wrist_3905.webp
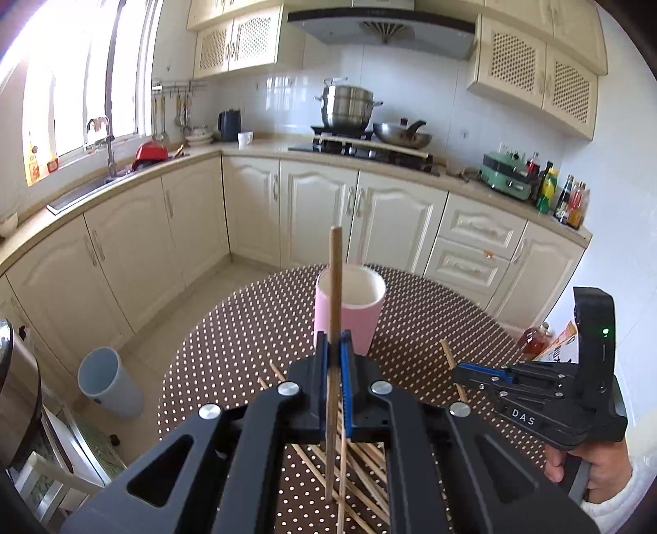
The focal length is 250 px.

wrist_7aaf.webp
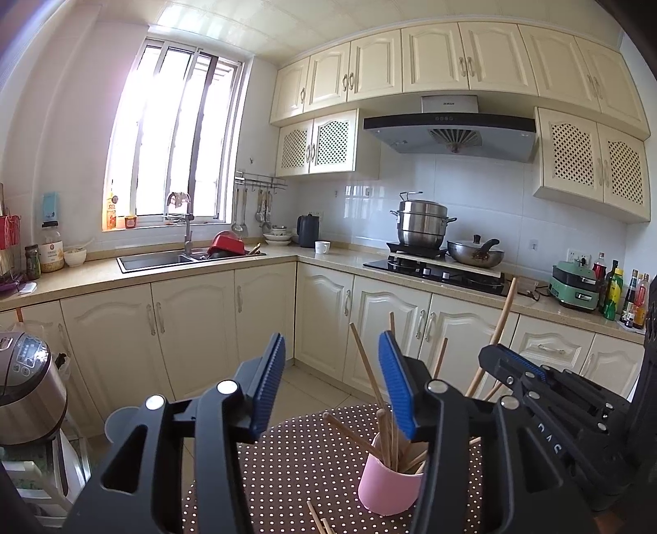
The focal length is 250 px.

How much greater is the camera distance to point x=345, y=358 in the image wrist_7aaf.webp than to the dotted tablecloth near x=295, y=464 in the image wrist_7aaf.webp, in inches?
44.1 inches
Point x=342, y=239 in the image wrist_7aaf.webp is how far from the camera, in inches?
78.9 inches
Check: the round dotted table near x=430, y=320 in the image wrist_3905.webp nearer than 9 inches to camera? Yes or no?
No
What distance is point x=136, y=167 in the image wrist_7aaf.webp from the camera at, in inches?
43.6 inches
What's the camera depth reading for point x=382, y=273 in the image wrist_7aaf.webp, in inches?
47.1 inches
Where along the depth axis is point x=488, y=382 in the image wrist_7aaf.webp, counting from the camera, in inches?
35.3 inches
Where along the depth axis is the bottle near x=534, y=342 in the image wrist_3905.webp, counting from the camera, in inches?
37.6 inches
